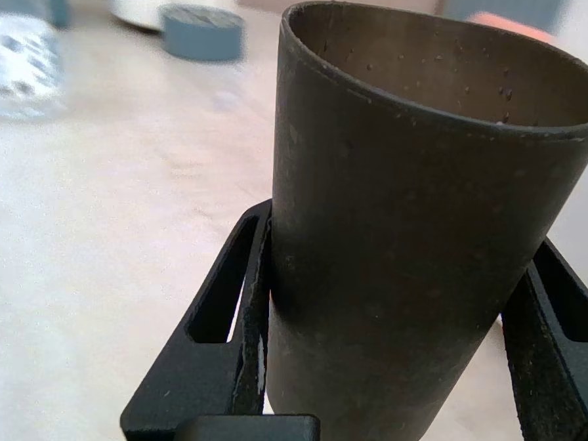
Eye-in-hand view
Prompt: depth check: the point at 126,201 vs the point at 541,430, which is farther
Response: The point at 126,201

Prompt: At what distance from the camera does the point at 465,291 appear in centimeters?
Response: 8.4 cm

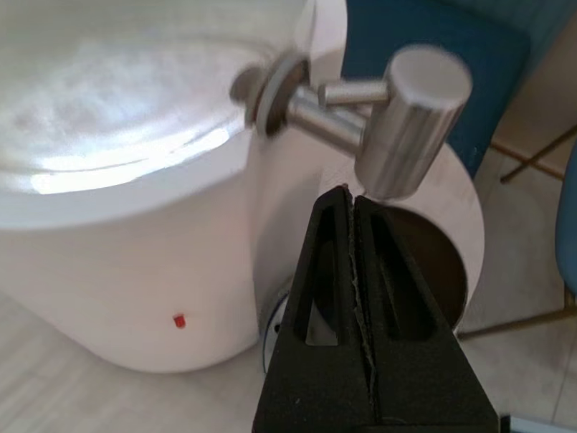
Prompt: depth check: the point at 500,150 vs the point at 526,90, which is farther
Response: The point at 500,150

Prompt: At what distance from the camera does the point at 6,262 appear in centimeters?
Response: 16.4 cm

